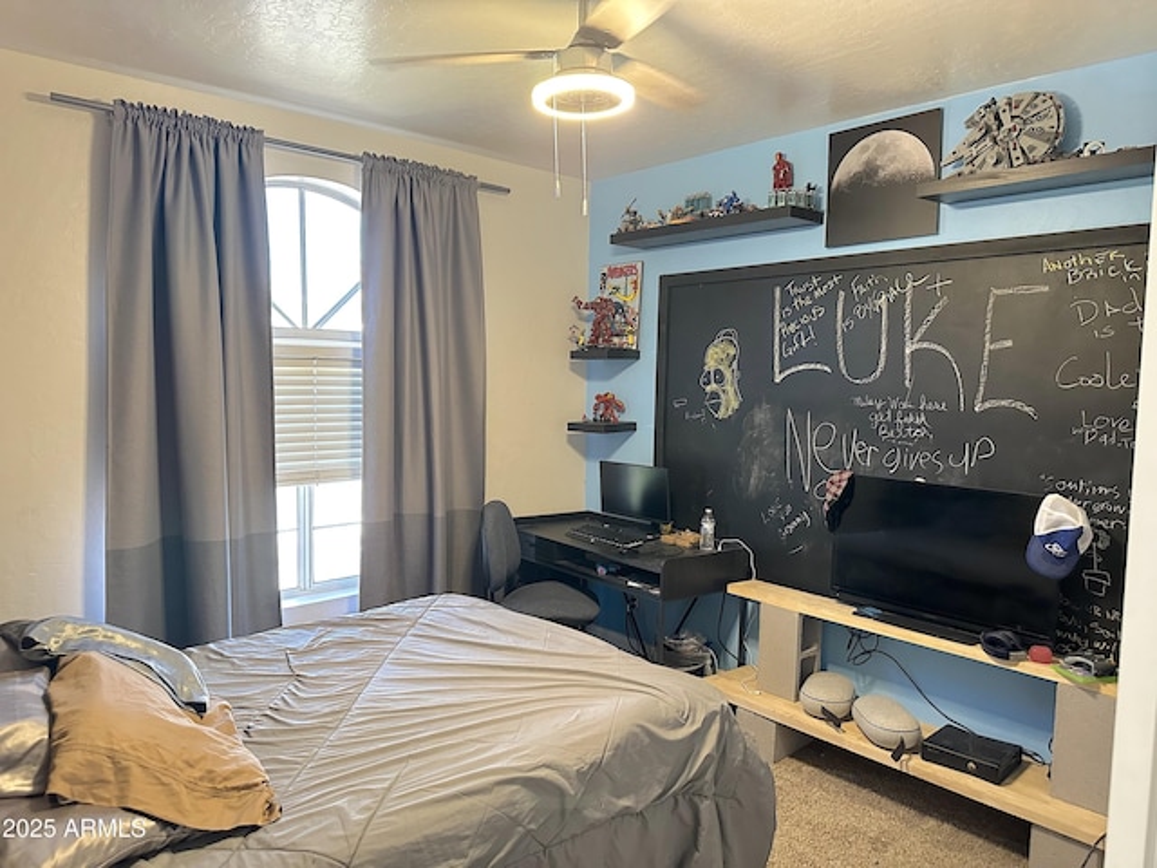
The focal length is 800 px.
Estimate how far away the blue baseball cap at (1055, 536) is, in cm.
251.0
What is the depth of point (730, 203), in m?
3.627
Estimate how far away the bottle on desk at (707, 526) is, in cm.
365.0
